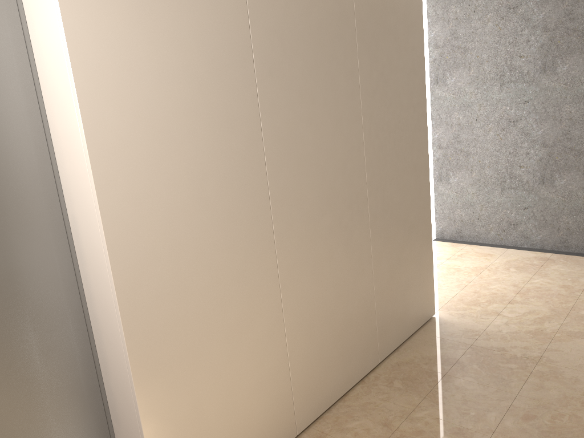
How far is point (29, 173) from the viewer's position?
5.43ft

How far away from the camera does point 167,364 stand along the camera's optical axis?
74.3 inches

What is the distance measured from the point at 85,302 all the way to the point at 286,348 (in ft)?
3.17

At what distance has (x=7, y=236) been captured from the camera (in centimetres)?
160

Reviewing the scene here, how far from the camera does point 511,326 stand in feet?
11.2

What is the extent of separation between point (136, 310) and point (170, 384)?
34cm

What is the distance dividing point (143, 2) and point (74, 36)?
29cm

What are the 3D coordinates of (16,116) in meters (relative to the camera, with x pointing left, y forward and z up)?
(0.88, 1.61, 0.33)

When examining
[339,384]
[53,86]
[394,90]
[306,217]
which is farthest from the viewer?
[394,90]

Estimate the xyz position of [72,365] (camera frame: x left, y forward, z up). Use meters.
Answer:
(0.79, 1.82, -0.53)

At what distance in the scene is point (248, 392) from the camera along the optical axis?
2237mm

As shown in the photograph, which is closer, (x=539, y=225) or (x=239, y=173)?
(x=239, y=173)

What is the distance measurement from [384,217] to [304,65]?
109 cm

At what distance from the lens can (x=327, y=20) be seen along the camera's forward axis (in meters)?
2.47

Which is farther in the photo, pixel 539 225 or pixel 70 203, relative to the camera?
pixel 539 225

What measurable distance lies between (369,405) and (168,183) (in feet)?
5.54

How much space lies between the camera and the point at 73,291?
1810 millimetres

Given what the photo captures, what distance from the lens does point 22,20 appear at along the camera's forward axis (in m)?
1.62

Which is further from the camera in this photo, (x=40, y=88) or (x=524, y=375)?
(x=524, y=375)

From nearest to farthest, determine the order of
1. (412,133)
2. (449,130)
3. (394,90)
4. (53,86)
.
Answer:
(53,86) < (394,90) < (412,133) < (449,130)

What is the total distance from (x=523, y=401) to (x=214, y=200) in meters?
1.93

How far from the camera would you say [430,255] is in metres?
3.57

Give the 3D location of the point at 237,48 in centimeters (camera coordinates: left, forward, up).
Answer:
(22, 204, 69)
